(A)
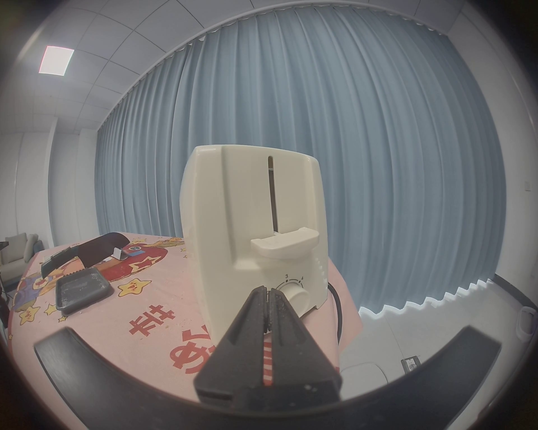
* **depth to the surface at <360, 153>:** 70.8 cm
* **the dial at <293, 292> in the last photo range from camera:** 9.9 cm
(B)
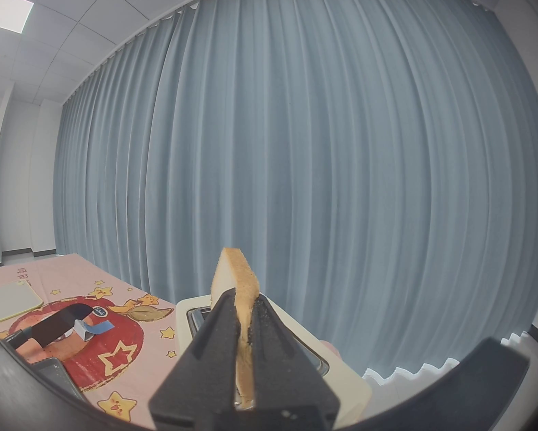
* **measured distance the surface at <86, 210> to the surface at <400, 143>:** 263.9 cm
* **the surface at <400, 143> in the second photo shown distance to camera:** 66.0 cm
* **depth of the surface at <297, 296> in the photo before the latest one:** 9.8 cm
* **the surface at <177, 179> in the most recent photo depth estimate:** 92.6 cm
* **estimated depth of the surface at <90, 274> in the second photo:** 45.8 cm
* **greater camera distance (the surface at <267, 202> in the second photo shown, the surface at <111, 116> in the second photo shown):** the surface at <111, 116> in the second photo shown
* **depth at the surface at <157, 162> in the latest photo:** 94.3 cm
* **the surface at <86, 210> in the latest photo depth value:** 132.2 cm
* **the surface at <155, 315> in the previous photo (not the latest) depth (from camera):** 12.3 cm
